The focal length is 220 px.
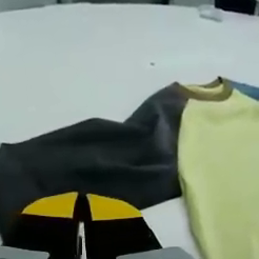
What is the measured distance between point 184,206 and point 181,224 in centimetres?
2.2

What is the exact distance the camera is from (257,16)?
1359 millimetres

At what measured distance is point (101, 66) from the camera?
0.42m

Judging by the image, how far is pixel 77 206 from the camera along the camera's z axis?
10.4 centimetres

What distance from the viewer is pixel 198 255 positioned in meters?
0.18

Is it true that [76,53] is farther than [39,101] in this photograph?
Yes

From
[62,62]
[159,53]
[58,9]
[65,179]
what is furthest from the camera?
[58,9]

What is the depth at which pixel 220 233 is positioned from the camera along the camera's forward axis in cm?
19.7

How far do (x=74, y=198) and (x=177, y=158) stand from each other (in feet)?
0.59

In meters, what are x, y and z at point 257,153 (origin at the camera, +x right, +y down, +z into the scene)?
(0.187, 0.041, 0.287)

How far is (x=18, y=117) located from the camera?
284 mm

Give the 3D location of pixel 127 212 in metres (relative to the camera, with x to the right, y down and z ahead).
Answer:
(0.000, 0.037, 0.097)

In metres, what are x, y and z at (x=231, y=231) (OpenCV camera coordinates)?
(0.109, 0.107, 0.199)

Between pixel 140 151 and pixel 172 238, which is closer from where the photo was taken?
pixel 172 238

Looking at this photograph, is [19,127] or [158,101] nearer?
[19,127]

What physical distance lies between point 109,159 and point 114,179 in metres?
0.03

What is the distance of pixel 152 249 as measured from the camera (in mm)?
73

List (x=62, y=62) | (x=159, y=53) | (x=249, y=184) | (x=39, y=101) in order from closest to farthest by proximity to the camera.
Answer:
(x=249, y=184) < (x=39, y=101) < (x=62, y=62) < (x=159, y=53)

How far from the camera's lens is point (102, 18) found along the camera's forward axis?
2.231 ft

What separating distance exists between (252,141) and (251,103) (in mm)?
105

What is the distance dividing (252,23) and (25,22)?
1190 millimetres

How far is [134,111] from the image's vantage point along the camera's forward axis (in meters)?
0.33

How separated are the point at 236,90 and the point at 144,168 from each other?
281mm
